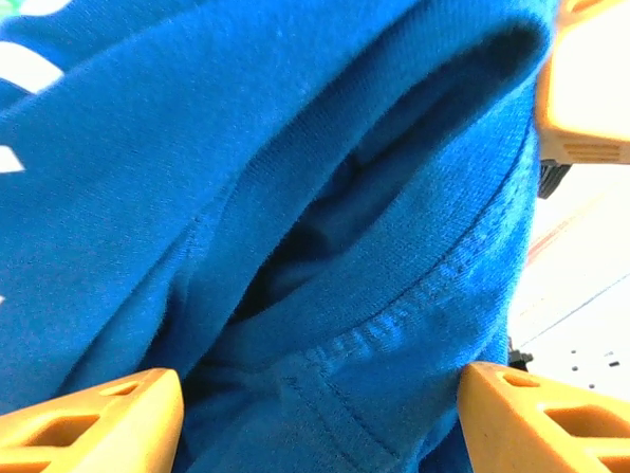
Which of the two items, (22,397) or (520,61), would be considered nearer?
(520,61)

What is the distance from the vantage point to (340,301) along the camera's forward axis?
0.280ft

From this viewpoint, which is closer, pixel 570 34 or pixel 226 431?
pixel 570 34

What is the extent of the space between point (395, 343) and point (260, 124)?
0.051m

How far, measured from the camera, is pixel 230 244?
89mm

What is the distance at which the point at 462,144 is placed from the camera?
0.076 m

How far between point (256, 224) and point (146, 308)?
0.100ft

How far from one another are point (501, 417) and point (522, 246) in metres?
0.033

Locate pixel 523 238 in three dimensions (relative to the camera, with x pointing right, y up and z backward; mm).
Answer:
(42, 0, -83)

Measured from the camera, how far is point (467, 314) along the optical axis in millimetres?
83

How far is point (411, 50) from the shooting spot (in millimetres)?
69

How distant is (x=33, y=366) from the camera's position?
0.089m

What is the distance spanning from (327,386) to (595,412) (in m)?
0.049

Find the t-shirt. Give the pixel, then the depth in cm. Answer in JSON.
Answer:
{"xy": [391, 330], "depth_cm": 8.2}

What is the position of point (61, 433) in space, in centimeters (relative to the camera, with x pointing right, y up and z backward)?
(-4.5, -3.5, -7.3)

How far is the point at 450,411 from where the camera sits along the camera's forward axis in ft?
0.322

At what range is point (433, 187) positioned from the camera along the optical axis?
0.252ft
